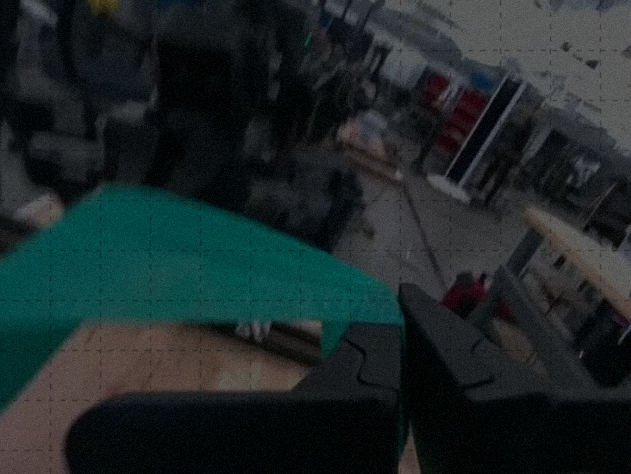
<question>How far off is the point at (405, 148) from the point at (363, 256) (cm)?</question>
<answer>252 cm</answer>
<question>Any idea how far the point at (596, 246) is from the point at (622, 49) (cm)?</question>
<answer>370 cm</answer>
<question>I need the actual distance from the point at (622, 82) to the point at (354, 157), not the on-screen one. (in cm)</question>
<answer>372 cm</answer>
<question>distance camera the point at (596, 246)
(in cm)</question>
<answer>166 cm</answer>
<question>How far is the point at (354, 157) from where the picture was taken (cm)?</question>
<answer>223 cm</answer>
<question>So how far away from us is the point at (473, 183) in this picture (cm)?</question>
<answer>515 cm</answer>
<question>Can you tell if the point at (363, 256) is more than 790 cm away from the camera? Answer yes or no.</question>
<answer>no</answer>
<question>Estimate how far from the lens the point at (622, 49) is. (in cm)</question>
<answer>406 cm</answer>
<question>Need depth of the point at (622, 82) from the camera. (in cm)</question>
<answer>410 cm</answer>
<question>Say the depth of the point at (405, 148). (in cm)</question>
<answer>522 cm</answer>
